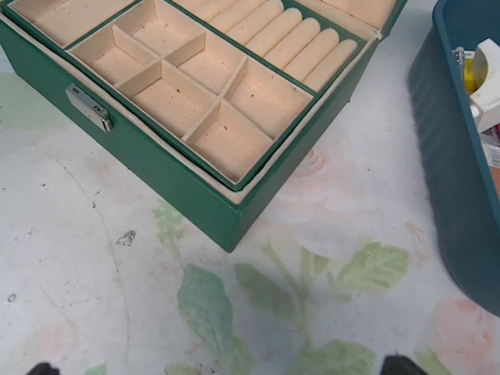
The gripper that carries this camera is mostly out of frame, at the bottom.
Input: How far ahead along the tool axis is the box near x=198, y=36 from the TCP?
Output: 20.8 cm
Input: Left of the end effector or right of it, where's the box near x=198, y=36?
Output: left
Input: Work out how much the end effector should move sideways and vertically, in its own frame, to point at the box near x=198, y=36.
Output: 1.2 cm to the left, then 5.8 cm up
